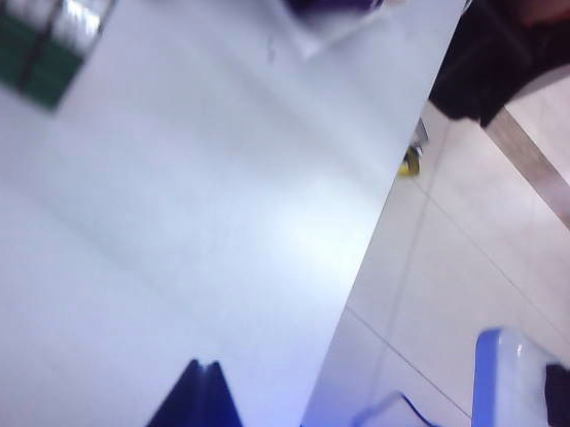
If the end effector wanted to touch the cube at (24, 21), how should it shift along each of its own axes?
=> left 0.082 m; up 0.044 m; forward 0.130 m
